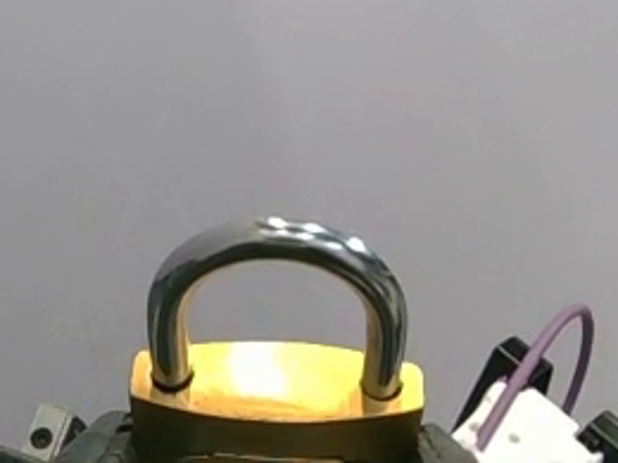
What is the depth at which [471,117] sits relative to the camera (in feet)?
2.69

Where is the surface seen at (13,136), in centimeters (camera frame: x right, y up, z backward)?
(-23.3, 7.3, -81.1)

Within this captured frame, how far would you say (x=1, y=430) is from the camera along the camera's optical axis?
0.87m

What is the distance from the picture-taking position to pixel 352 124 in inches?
32.05

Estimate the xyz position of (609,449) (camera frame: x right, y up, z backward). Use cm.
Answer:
(14.8, -10.8, -50.2)

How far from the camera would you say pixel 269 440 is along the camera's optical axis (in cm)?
12.8

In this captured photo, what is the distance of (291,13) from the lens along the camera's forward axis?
31.04 inches

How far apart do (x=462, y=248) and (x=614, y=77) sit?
0.583ft

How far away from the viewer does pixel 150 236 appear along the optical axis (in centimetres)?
83.4

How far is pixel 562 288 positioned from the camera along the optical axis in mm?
862

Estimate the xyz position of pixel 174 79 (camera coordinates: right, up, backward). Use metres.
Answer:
(-0.103, 0.115, -0.800)

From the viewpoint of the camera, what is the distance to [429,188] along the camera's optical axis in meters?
0.83

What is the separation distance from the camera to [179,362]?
12.8 cm
